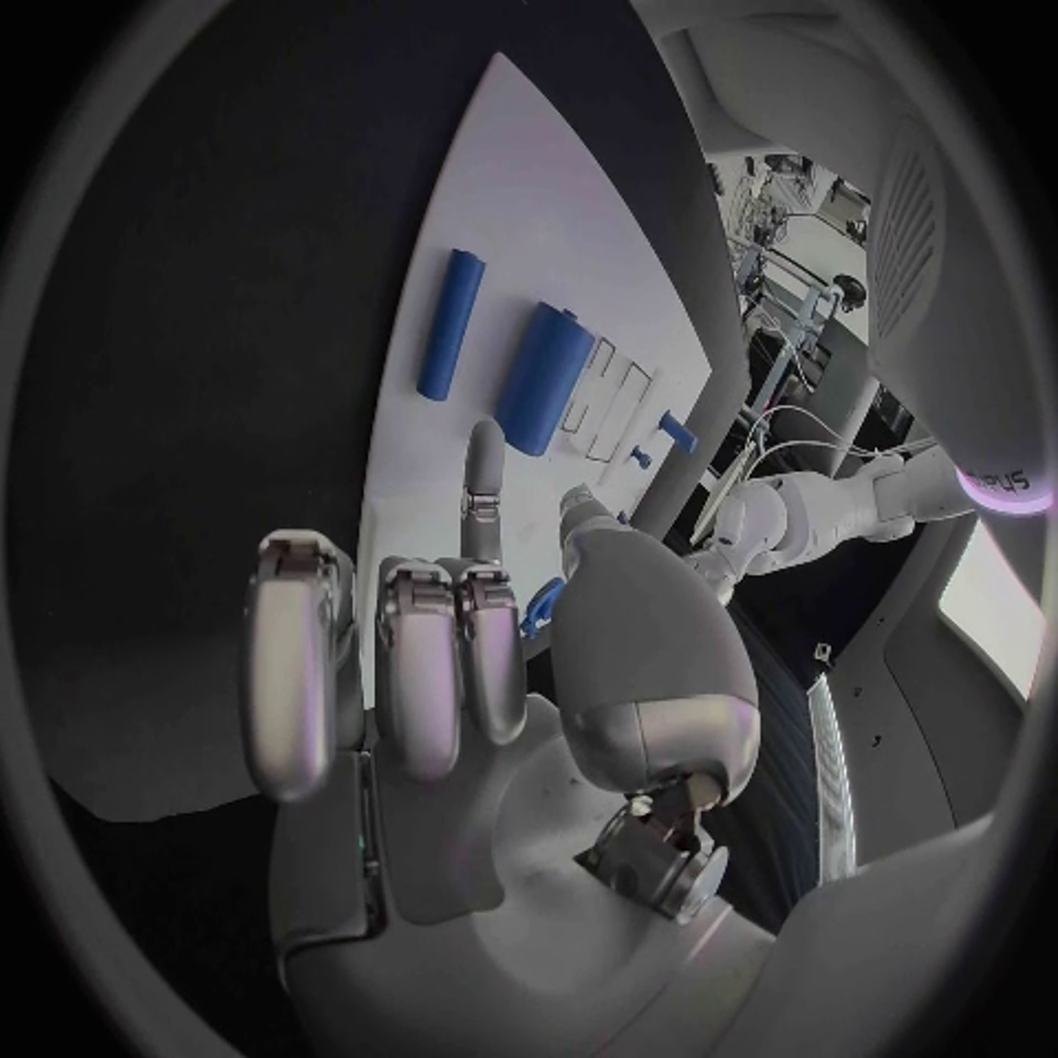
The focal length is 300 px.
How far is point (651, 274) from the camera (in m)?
0.178
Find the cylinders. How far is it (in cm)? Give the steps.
Location: (541, 375)
Opposite edges: (512, 367), (570, 394)
Size in the image = √((570 − 512)² + (394 − 367)²) = 64 px
Actual size ≈ 3.2 cm
Distance from the camera = focal length × actual size ÷ size in the image = 300 × 3.2 ÷ 64 = 15.0 cm
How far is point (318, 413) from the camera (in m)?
0.103
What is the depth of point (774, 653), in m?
2.112
